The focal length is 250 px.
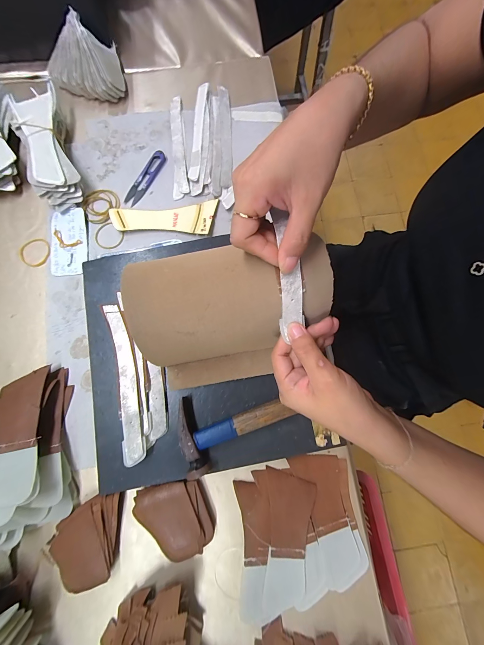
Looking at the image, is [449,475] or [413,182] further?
[413,182]

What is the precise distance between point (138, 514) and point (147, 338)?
0.23 metres

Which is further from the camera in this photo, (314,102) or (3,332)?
(3,332)

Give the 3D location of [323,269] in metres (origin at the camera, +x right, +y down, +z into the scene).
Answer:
(0.073, -0.047, 0.224)

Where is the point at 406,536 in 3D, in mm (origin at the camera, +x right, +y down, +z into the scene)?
(636, 828, 973)

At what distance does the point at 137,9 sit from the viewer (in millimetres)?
474

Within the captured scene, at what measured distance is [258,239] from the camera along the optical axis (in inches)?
7.70

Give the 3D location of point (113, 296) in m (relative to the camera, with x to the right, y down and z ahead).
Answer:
(-0.175, -0.035, 0.342)

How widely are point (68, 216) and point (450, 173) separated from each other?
0.47 meters

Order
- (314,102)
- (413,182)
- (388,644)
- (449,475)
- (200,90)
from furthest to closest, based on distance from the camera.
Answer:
(413,182)
(200,90)
(388,644)
(449,475)
(314,102)

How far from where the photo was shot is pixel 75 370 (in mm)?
342

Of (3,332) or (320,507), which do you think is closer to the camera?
(320,507)

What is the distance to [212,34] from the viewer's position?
46.0 cm

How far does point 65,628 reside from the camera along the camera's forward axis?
0.29 meters

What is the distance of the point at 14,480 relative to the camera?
27.2 cm

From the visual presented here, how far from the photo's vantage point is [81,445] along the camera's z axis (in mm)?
325

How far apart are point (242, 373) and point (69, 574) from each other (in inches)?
11.73

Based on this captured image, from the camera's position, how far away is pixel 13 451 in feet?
0.94

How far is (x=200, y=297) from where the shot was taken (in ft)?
0.71

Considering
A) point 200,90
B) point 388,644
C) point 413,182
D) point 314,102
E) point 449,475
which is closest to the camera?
point 314,102

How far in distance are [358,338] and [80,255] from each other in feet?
1.42

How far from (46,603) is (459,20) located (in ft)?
2.37

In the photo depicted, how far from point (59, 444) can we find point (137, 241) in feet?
0.95
